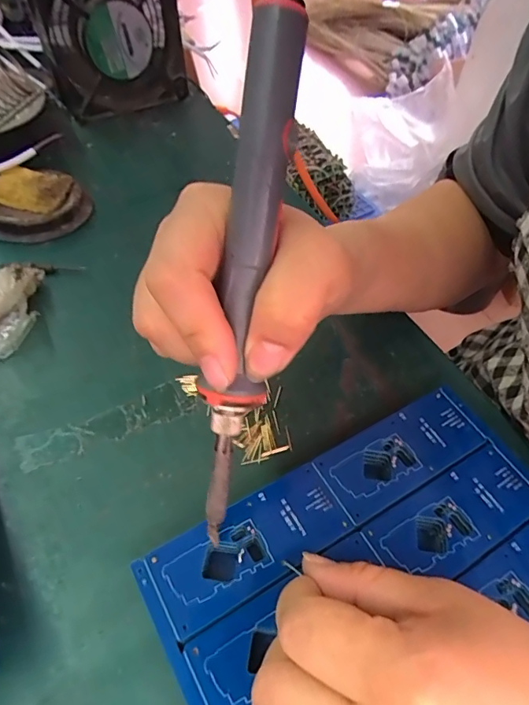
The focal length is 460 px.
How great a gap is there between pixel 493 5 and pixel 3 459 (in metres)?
1.685

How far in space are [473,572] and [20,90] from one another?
38.9 centimetres

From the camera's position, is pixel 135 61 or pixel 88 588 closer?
pixel 88 588

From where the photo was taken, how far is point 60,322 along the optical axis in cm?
31.2

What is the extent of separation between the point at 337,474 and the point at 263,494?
0.038 m

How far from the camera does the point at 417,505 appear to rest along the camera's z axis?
215mm

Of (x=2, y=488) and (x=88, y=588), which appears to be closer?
(x=88, y=588)

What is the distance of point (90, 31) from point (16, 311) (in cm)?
27.0

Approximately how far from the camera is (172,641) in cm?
18.0

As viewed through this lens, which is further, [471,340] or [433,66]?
[433,66]

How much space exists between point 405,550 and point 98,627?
0.139 m

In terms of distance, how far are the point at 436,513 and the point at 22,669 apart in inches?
7.55

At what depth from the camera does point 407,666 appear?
11.9 cm

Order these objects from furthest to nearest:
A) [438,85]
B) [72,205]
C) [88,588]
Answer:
1. [438,85]
2. [72,205]
3. [88,588]

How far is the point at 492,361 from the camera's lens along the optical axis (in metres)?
0.279

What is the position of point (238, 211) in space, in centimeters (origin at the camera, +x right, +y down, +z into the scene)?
(-0.9, -4.9, 16.4)

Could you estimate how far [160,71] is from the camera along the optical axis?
0.482 m

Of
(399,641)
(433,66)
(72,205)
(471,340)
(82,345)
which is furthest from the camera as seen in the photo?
(433,66)

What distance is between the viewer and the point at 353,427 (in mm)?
265

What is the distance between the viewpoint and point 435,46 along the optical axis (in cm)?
227.0

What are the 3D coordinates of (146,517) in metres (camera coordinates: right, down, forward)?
(-0.058, 0.083, 0.227)

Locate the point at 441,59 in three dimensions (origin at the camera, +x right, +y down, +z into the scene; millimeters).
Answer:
(838, -1376, 2193)

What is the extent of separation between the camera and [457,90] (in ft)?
4.824
